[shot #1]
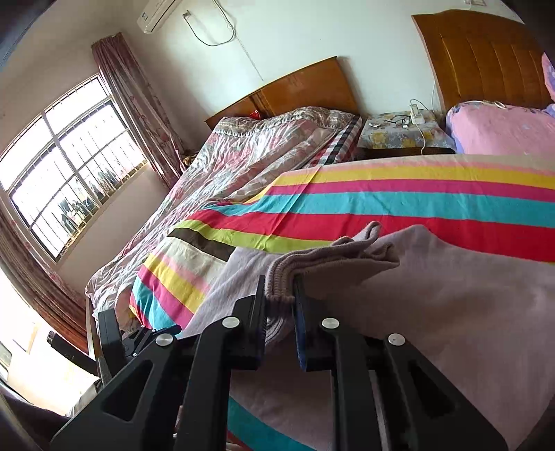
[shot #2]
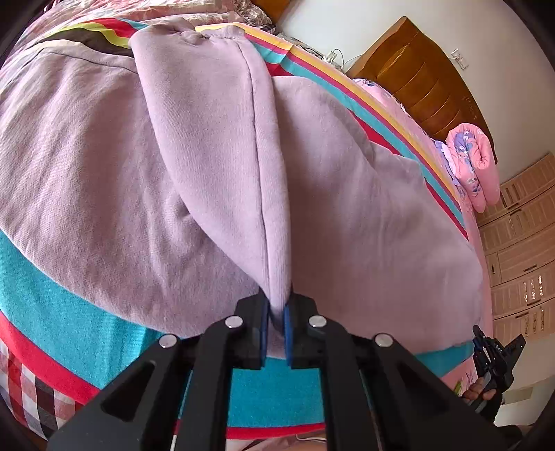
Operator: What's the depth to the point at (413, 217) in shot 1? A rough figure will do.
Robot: 29 centimeters
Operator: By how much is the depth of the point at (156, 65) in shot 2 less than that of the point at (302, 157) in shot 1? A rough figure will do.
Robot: 97 centimeters
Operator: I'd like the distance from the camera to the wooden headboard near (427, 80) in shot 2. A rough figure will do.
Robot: 91 centimeters
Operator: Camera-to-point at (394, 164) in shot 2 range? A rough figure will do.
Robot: 26 centimeters
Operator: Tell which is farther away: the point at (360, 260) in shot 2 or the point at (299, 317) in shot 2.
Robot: the point at (360, 260) in shot 2
